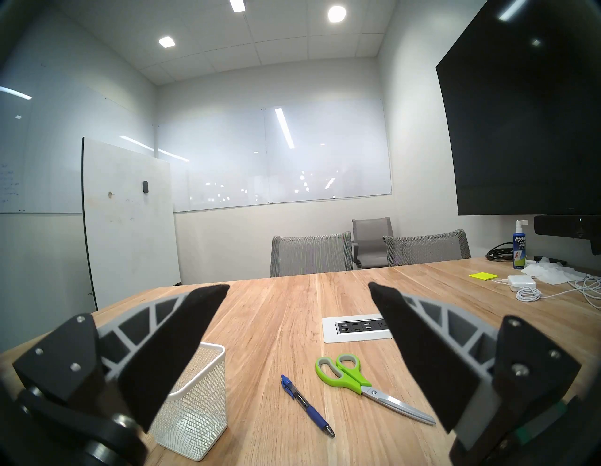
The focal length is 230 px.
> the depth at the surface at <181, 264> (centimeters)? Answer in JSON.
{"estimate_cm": 288.2}
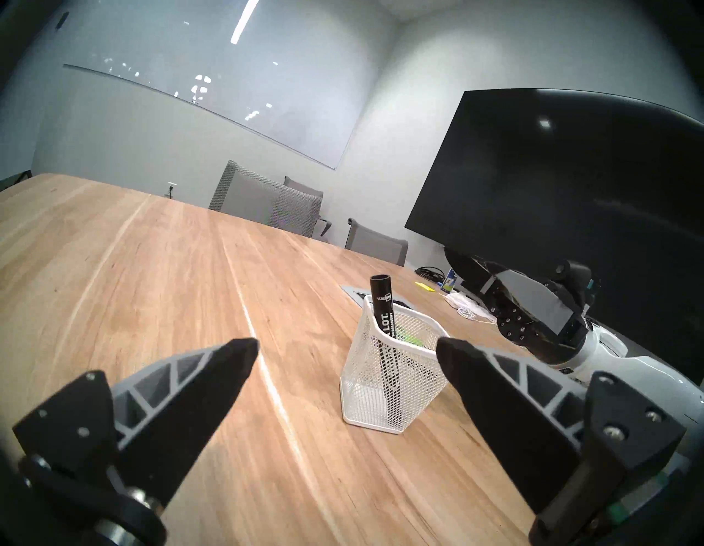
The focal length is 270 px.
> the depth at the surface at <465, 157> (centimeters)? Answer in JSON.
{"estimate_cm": 145.4}
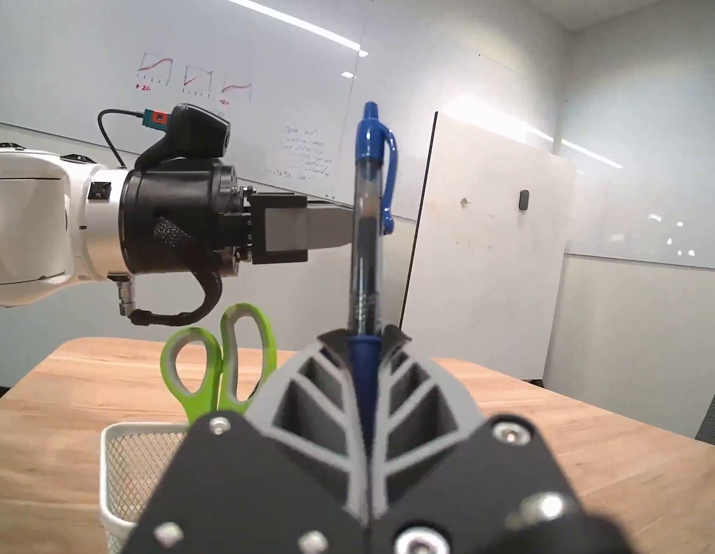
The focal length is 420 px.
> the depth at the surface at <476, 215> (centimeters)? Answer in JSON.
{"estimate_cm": 233.8}
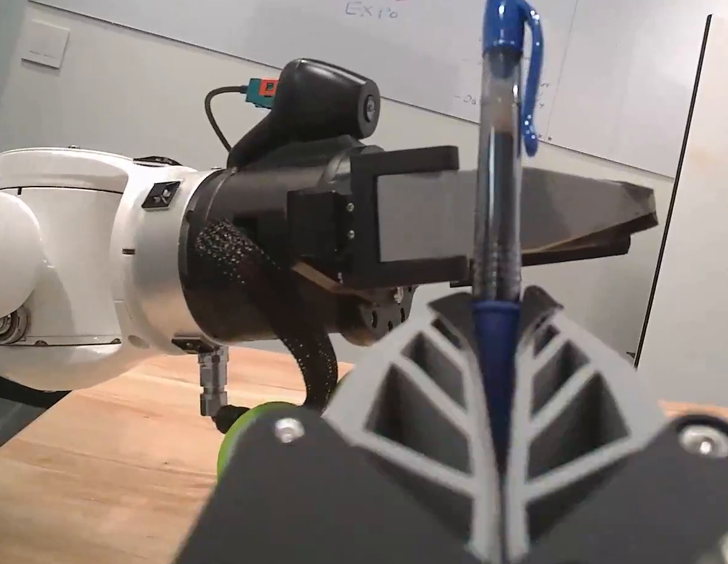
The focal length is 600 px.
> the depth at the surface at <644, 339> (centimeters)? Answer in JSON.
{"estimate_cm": 198.3}
